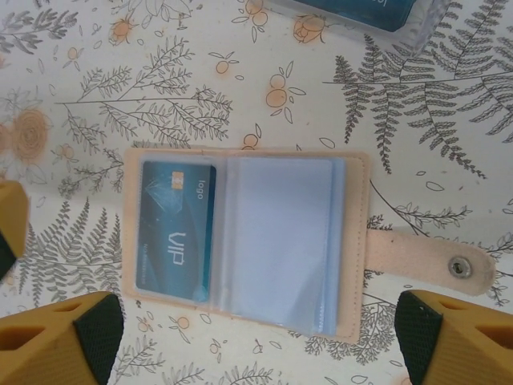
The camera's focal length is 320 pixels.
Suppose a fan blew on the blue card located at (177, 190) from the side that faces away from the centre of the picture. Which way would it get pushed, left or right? right
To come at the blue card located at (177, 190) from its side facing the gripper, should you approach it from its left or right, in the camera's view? right
